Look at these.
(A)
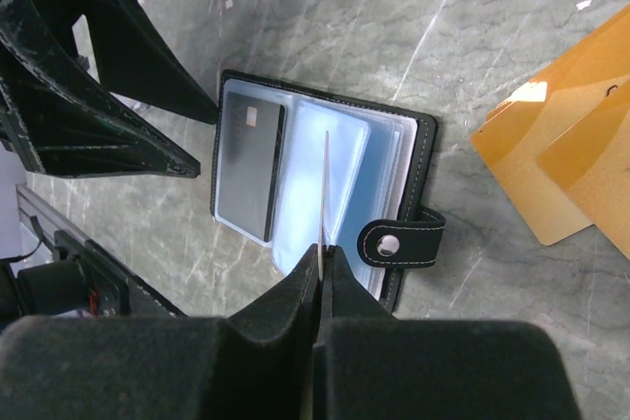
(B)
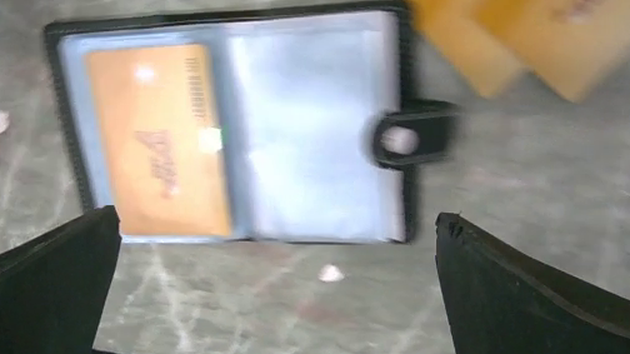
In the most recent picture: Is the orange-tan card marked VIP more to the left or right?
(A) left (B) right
A
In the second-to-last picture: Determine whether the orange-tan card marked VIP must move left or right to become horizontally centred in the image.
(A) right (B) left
B
